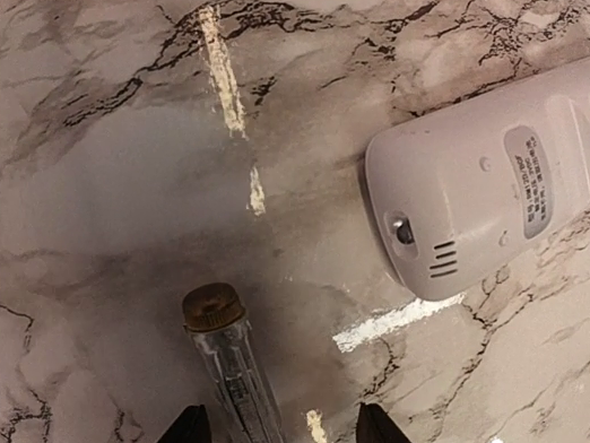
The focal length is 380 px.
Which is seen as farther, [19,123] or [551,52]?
[551,52]

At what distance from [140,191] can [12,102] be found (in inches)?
1.66

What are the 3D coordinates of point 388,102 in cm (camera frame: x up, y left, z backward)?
(3.1, -2.4, -9.3)

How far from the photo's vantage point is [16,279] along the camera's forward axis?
7.9 centimetres

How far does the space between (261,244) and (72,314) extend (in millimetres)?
52

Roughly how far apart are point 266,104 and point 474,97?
55mm

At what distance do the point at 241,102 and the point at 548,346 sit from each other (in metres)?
0.14

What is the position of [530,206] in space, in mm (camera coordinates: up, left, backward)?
(4, -57, -81)

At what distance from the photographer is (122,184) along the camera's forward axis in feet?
0.27

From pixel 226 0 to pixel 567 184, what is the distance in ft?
0.33

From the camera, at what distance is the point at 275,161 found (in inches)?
3.52

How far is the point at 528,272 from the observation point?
0.363ft

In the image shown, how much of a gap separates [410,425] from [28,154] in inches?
5.36

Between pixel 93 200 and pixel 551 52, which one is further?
pixel 551 52

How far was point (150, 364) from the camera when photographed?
0.09 meters

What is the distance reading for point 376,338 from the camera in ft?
0.33

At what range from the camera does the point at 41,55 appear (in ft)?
0.24

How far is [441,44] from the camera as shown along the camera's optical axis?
3.72 inches

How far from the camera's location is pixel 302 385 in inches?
3.87

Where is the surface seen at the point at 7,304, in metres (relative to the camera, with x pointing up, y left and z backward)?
(-0.022, 0.076, -0.079)
